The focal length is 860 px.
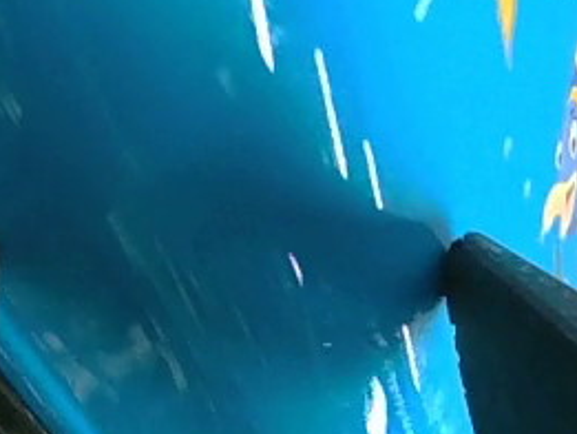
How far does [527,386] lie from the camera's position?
0.113 metres

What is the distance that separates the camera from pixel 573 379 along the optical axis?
9.8 cm

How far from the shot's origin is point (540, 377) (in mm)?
107

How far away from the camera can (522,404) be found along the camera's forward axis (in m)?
0.114
